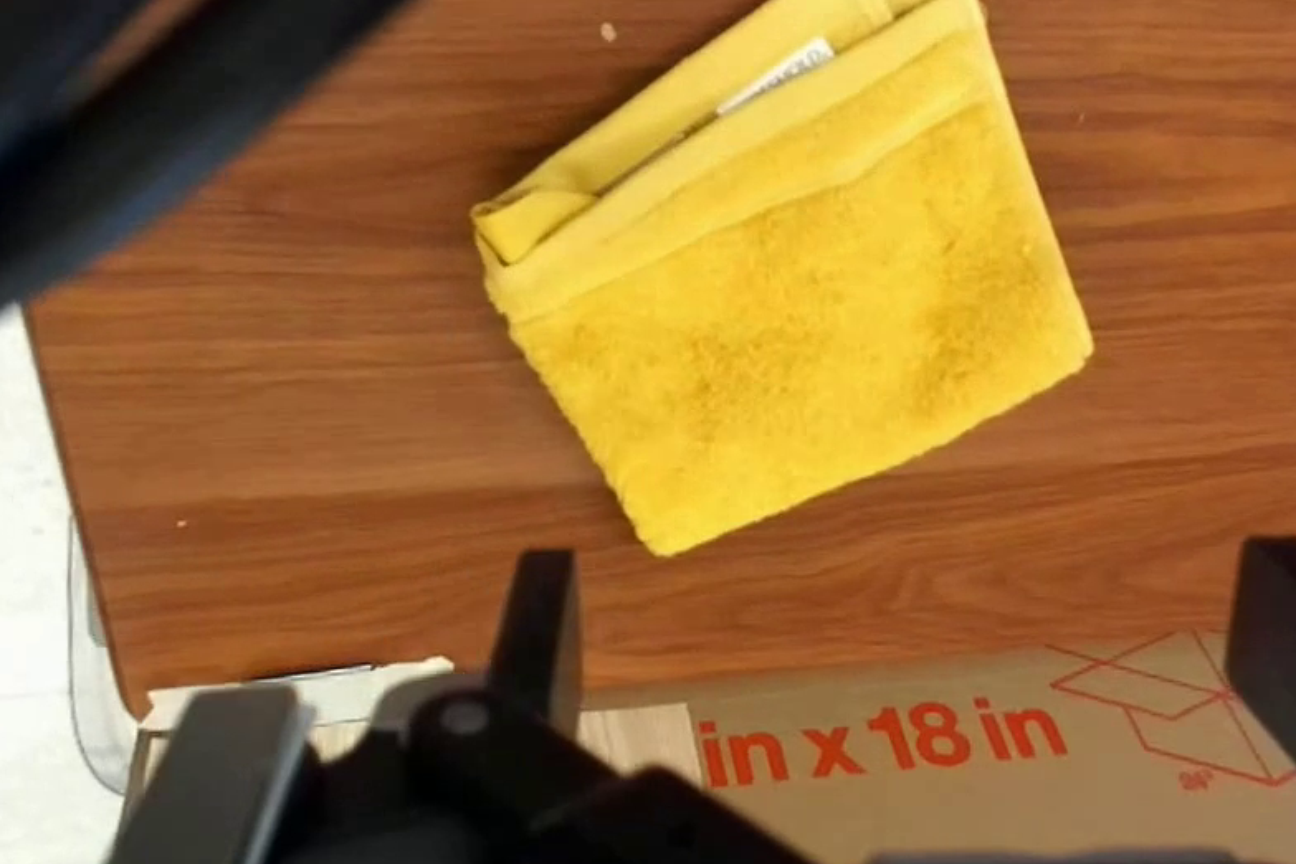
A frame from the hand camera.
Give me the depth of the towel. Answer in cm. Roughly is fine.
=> 43
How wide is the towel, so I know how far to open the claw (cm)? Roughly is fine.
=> 19
